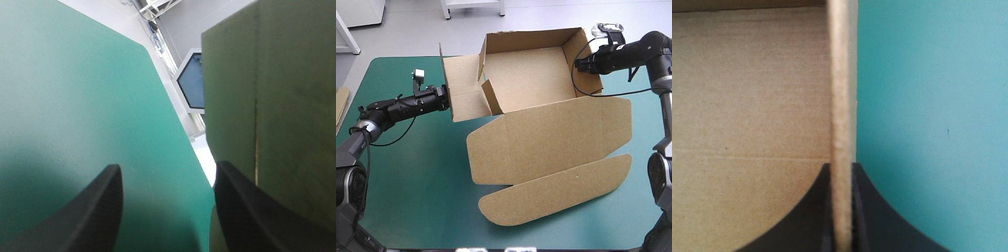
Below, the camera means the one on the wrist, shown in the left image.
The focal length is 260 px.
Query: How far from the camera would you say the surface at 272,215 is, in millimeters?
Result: 73
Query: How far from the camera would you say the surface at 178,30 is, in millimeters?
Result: 1275
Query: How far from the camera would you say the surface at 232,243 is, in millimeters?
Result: 97
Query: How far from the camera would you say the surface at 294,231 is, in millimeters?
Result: 65
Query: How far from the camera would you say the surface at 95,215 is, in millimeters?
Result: 82
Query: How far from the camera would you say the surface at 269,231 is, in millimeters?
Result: 65
